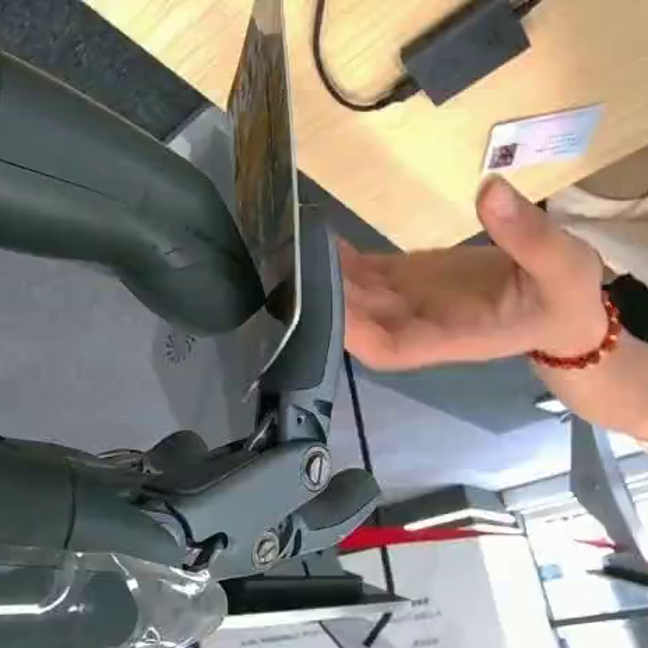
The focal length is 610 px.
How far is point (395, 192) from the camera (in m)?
0.524
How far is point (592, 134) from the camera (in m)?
0.494
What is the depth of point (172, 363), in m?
1.226
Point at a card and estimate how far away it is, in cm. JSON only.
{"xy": [546, 138], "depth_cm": 49.2}
